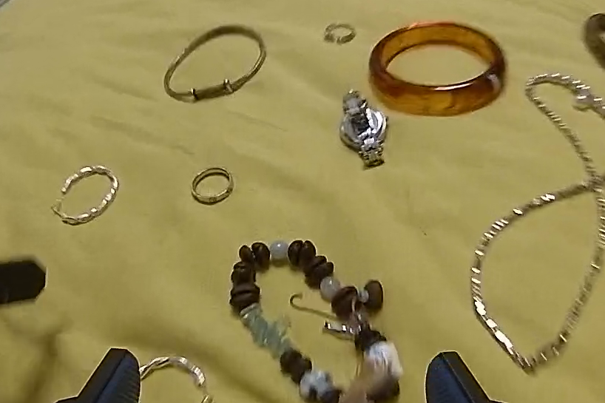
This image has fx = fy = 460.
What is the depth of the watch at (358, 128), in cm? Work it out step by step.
Real size ≈ 2.3 cm
Edge pixels: (339, 126), (387, 132)
Apparent size = √((387 - 339)² + (132 - 126)²) = 48 px
Depth = focal length × real size / apparent size = 460 × 2.3 / 48 = 22.0 cm
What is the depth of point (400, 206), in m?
0.18
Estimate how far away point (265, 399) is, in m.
0.15
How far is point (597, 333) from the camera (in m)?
0.13
